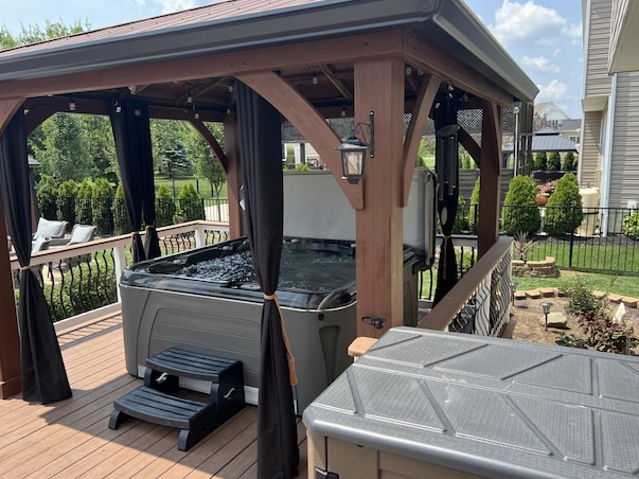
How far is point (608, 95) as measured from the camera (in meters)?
11.4

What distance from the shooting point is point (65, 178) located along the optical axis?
62.1ft

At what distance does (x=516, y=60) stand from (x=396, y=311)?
2266mm

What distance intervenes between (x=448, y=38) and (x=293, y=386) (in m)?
2.03

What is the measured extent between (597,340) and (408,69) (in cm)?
305

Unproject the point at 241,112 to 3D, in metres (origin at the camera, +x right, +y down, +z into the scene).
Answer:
(-0.42, -0.67, 2.62)

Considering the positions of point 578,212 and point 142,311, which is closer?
point 142,311

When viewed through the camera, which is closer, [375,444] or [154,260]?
[375,444]

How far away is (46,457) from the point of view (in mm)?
2942

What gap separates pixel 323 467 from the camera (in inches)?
58.1

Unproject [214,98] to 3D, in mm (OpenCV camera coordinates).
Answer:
(-1218, -1642, 5714)

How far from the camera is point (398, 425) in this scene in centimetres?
137

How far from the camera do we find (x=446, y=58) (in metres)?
2.62

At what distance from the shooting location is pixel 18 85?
3.18m

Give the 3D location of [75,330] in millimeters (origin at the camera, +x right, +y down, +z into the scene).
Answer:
(-2529, 940, 5113)

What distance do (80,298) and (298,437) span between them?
379cm

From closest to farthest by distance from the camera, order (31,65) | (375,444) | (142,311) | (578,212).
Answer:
(375,444) → (31,65) → (142,311) → (578,212)

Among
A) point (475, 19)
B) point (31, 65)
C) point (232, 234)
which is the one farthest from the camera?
point (232, 234)

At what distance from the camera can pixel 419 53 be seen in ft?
7.21

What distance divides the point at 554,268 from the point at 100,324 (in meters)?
6.82

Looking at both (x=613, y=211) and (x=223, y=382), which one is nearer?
(x=223, y=382)

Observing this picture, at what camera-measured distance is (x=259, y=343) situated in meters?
3.32

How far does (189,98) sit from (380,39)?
3.36m
